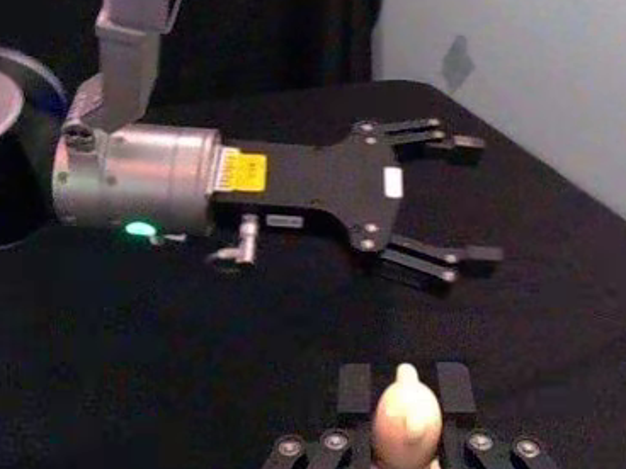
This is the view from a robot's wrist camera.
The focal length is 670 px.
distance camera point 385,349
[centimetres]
43.8 cm

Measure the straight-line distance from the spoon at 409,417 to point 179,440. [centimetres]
26.0 cm

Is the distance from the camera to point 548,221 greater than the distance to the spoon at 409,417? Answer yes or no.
Yes

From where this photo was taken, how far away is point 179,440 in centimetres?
37.8 cm

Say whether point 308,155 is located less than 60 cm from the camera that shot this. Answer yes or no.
Yes

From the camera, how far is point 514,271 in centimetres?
50.3 cm

